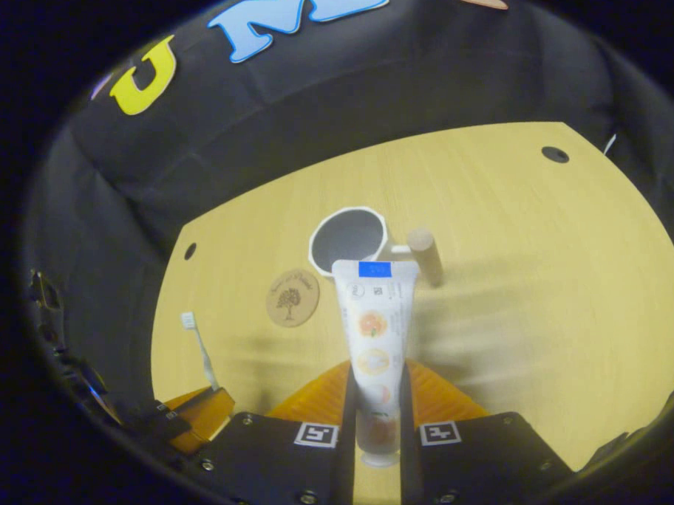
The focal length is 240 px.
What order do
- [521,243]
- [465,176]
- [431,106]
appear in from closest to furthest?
[521,243]
[465,176]
[431,106]

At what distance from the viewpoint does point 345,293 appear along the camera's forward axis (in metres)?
0.12

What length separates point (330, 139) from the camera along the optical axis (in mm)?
516

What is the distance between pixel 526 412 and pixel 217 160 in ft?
2.80

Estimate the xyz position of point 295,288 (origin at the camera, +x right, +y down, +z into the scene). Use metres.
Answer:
(-0.061, 0.057, 0.335)

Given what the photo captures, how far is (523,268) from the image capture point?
21.6 cm

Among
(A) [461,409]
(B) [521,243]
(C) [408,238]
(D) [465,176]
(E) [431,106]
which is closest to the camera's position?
(A) [461,409]

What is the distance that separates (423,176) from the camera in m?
0.37

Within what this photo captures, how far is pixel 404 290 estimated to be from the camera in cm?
11.4

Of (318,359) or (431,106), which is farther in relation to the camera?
(431,106)

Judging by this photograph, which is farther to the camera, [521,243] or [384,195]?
[384,195]

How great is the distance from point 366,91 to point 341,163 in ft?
0.65

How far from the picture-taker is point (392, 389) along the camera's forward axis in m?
0.11

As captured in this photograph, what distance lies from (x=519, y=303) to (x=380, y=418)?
20.5cm

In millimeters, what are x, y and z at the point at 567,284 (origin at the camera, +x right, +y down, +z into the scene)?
(265, 40, 176)

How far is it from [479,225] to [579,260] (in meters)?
0.15

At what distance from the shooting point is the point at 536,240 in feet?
0.73

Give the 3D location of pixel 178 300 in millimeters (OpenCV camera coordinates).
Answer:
(-385, 121, 464)

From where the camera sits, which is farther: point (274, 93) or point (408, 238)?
point (274, 93)

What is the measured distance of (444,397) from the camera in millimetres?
84

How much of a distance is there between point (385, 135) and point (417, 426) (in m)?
0.58

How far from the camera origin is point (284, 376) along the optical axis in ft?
0.88

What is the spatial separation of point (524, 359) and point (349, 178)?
438 millimetres
